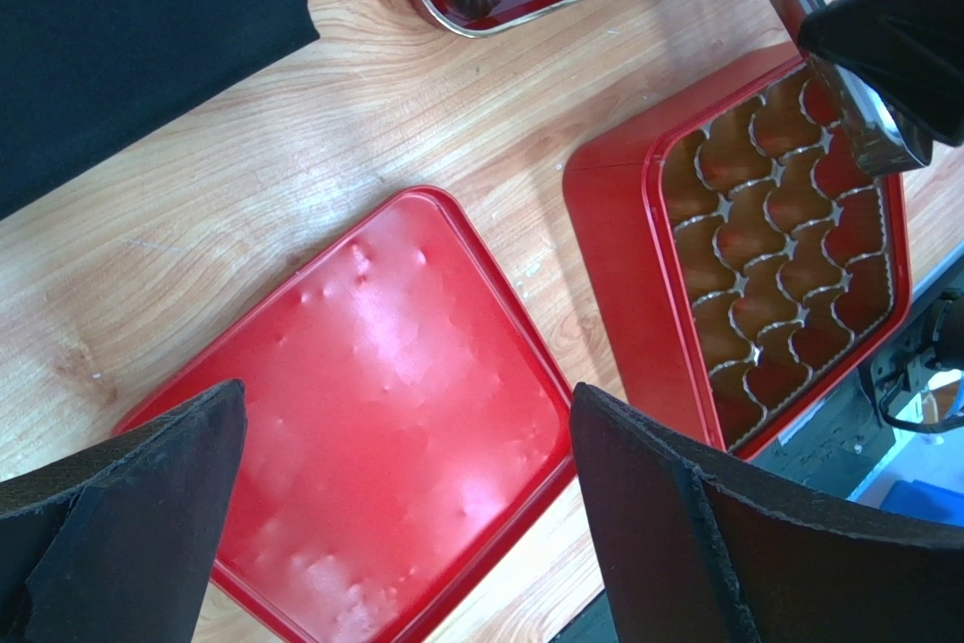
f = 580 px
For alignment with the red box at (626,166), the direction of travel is right.
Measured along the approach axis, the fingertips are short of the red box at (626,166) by 5.8 inches.
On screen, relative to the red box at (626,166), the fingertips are lower.
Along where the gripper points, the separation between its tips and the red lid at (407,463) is 2.0 inches.
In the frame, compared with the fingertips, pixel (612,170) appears higher.
